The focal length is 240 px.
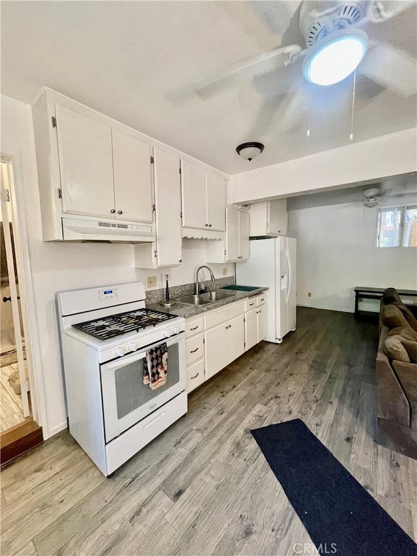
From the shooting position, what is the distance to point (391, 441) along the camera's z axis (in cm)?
173

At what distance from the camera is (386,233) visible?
4.96 meters

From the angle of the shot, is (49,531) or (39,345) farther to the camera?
(39,345)

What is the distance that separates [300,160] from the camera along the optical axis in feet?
8.63

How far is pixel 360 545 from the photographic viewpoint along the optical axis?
46.4 inches

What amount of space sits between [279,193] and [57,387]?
9.64 feet

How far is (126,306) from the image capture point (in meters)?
2.22

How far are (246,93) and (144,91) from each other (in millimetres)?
675

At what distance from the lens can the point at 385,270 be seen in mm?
5035

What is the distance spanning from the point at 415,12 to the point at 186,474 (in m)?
2.77

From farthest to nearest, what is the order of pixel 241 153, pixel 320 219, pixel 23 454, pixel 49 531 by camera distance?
pixel 320 219, pixel 241 153, pixel 23 454, pixel 49 531

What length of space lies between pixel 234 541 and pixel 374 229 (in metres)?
5.66

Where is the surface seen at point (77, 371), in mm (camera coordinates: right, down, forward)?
(-918, 655, 1665)

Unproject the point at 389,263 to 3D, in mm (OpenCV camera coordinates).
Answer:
(3806, -314, 4969)

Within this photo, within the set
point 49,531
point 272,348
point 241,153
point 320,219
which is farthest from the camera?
point 320,219

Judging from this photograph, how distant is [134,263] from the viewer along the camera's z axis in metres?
2.40

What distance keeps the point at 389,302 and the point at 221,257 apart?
2.36 metres

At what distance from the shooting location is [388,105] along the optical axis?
1715mm

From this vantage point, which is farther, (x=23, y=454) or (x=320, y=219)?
(x=320, y=219)

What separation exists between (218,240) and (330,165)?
151 cm

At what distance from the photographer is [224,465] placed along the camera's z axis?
165cm

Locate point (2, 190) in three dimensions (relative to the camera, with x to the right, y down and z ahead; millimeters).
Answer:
(-1490, -637, 1717)

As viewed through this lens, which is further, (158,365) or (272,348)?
(272,348)
